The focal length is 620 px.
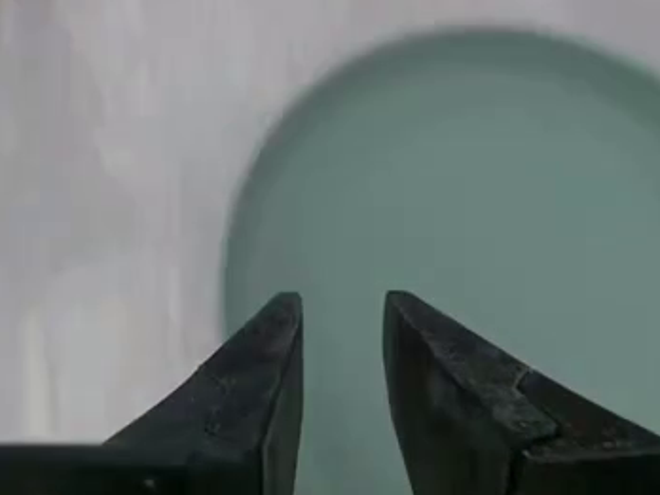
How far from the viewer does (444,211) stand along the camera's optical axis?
205mm

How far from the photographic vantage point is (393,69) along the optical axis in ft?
0.685

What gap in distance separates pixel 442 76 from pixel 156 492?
20.3 cm

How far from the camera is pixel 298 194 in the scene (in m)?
0.194

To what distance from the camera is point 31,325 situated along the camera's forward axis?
0.174 meters

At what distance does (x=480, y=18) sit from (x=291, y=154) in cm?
10.8

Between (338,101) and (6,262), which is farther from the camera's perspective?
(338,101)

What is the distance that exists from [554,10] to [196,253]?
17.7cm

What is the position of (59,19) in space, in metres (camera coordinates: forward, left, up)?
(0.209, 0.097, 0.081)

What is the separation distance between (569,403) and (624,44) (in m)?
0.227

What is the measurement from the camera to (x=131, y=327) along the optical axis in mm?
179

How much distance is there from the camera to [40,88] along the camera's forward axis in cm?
19.9

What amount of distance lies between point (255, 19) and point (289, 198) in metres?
0.078

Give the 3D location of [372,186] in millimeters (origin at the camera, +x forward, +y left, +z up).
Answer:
(203, -14, 20)

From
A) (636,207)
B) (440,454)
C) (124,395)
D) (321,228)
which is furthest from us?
(636,207)

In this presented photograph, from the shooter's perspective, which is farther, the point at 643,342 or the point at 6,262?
the point at 643,342

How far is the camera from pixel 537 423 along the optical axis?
0.208ft

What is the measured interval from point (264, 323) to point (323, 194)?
4.37 inches

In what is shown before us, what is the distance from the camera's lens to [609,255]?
21.0 cm

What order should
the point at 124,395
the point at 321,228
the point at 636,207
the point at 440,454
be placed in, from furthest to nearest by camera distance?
the point at 636,207
the point at 321,228
the point at 124,395
the point at 440,454

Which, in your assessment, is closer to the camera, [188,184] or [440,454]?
[440,454]

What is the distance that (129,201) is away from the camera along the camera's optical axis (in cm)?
19.2

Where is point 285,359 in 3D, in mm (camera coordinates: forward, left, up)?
(79, 6, -14)
